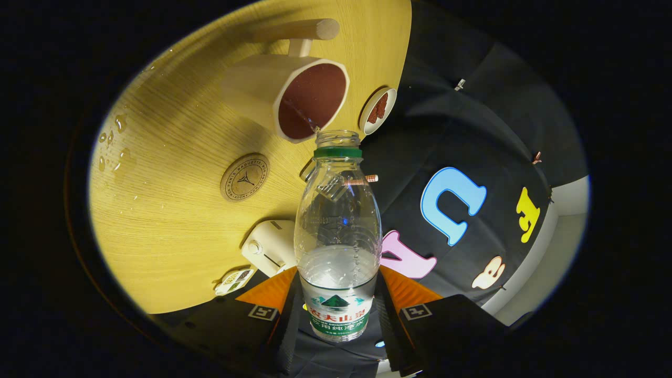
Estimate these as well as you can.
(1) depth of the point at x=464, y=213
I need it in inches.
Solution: around 24.7 in
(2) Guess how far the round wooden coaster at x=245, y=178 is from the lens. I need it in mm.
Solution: around 238 mm
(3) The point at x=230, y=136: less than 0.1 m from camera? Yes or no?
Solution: no
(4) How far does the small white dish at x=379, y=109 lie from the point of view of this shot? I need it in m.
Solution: around 0.493 m
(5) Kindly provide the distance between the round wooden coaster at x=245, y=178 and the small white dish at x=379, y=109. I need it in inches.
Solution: around 18.9 in
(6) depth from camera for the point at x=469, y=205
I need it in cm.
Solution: around 62.9 cm
